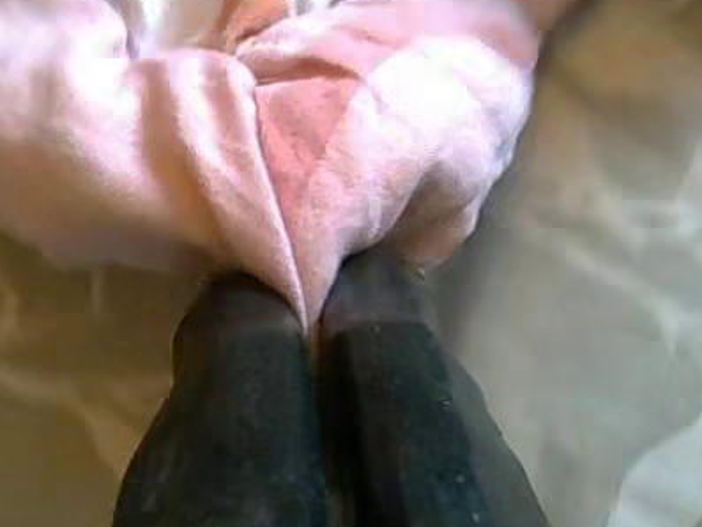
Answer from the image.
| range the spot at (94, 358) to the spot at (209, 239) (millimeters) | 77 |
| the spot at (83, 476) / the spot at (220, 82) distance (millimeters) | 100 |
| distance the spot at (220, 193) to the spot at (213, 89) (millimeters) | 18 |
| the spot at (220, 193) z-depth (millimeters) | 79 |
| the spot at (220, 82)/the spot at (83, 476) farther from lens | spot at (83, 476) |
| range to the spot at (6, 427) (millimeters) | 148 |
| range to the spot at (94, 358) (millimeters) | 145 |
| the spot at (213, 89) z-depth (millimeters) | 89 |
